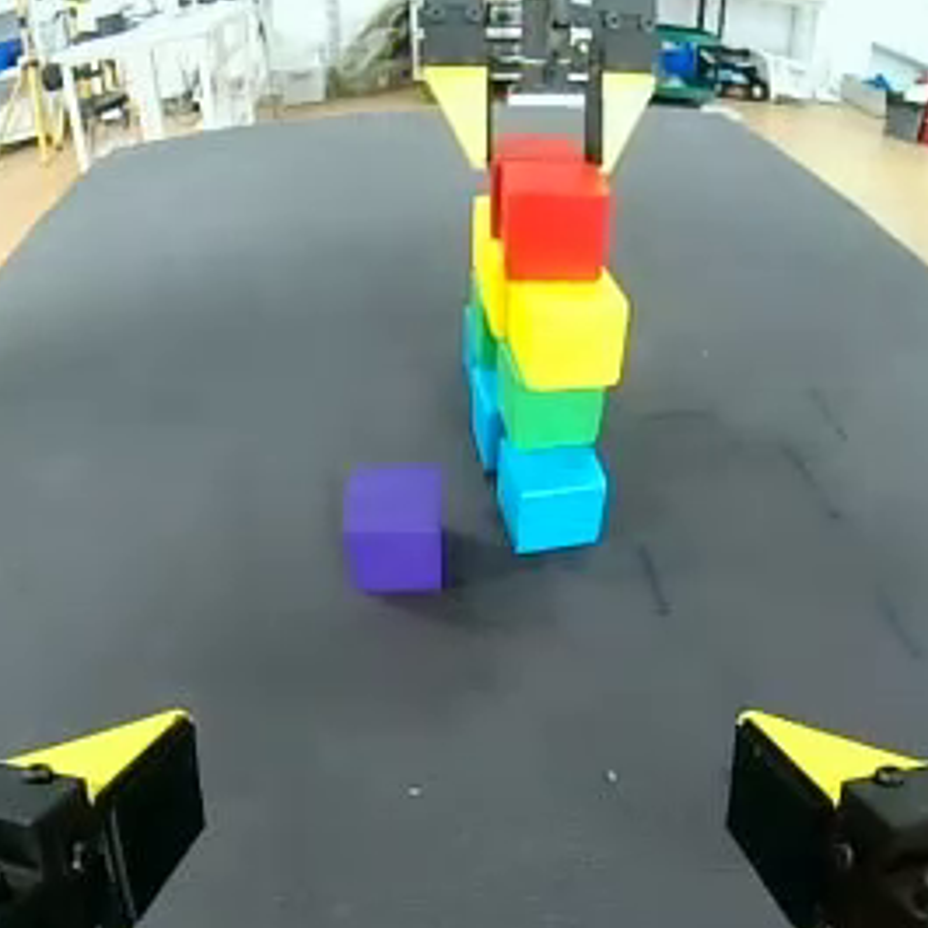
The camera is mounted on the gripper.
[request] Would a 9 cm slot accommodate the yellow cube seen at (565, 323) widthwise?
[reply] yes
[request] Which is closer: the red cube seen at (551, 201), the green cube seen at (544, 418)?
[reply] red cube
[request] How far should the jaws open to grab the purple cube seen at (393, 506) (cm)? Just the number.
[reply] 3.0
[request] depth of the small solid blue cube seen at (551, 488)
Give it in cm. Just the number.
[reply] 24.1
[request] Say the depth of the purple cube seen at (393, 506). Give it in cm. Just the number.
[reply] 23.2
